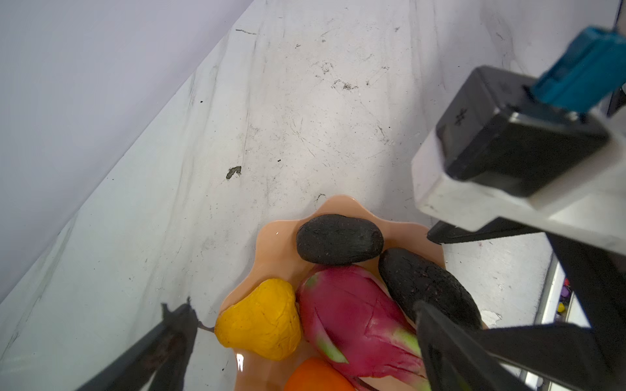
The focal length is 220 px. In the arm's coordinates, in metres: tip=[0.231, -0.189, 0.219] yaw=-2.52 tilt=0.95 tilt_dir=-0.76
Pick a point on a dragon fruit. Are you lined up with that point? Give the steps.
Dragon fruit: at (357, 327)
Where the gripper would land if lowered straight down: (338, 315)
Offset right in the image: about 0.016 m
Offset up in the image: about -0.009 m
Image right, in the arm's axes = (cos(yaw), sin(yaw)) = (cos(-2.52), sin(-2.52)) = (-0.813, -0.582)
Image up, in the arm's axes = (-sin(yaw), cos(yaw)) = (0.582, -0.813)
Move = offset right * image right + offset up * image up = 0.016 * (-0.813, -0.582) + (-0.009) * (0.582, -0.813) = (-0.018, -0.002) m
Goal = tip + move = (0.231, -0.189) + (-0.018, -0.002) = (0.213, -0.191) m
Distance to move = sqrt((-0.018)^2 + (-0.002)^2) = 0.018 m
Lined up (within 0.02 m)? 0.018 < 0.02, so yes
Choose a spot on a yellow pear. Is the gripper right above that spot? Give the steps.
Yellow pear: at (257, 325)
Where the gripper would land if lowered straight down: (338, 315)
Offset right in the image: about -0.077 m
Offset up in the image: about -0.008 m
Image right, in the arm's axes = (cos(yaw), sin(yaw)) = (cos(-2.52), sin(-2.52)) = (-0.813, -0.582)
Image up, in the arm's axes = (-sin(yaw), cos(yaw)) = (0.582, -0.813)
Move = offset right * image right + offset up * image up = -0.077 * (-0.813, -0.582) + (-0.008) * (0.582, -0.813) = (0.058, 0.051) m
Goal = tip + move = (0.231, -0.189) + (0.058, 0.051) = (0.289, -0.138) m
Distance to move = sqrt(0.058^2 + 0.051^2) = 0.077 m
Lined up (within 0.02 m)? 0.077 >= 0.02, so no
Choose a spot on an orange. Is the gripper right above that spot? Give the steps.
Orange: at (314, 376)
Where the gripper would land if lowered straight down: (338, 315)
Offset right in the image: about -0.026 m
Offset up in the image: about -0.045 m
Image right, in the arm's axes = (cos(yaw), sin(yaw)) = (cos(-2.52), sin(-2.52)) = (-0.813, -0.582)
Image up, in the arm's axes = (-sin(yaw), cos(yaw)) = (0.582, -0.813)
Move = offset right * image right + offset up * image up = -0.026 * (-0.813, -0.582) + (-0.045) * (0.582, -0.813) = (-0.005, 0.052) m
Goal = tip + move = (0.231, -0.189) + (-0.005, 0.052) = (0.226, -0.137) m
Distance to move = sqrt((-0.005)^2 + 0.052^2) = 0.052 m
Lined up (within 0.02 m)? 0.052 >= 0.02, so no
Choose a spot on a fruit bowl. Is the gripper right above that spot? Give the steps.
Fruit bowl: at (261, 373)
Where the gripper would land if lowered straight down: (338, 315)
Offset right in the image: about -0.092 m
Offset up in the image: about -0.053 m
Image right, in the arm's axes = (cos(yaw), sin(yaw)) = (cos(-2.52), sin(-2.52)) = (-0.813, -0.582)
Image up, in the arm's axes = (-sin(yaw), cos(yaw)) = (0.582, -0.813)
Move = offset right * image right + offset up * image up = -0.092 * (-0.813, -0.582) + (-0.053) * (0.582, -0.813) = (0.044, 0.097) m
Goal = tip + move = (0.231, -0.189) + (0.044, 0.097) = (0.275, -0.092) m
Distance to move = sqrt(0.044^2 + 0.097^2) = 0.107 m
Lined up (within 0.02 m)? 0.107 >= 0.02, so no
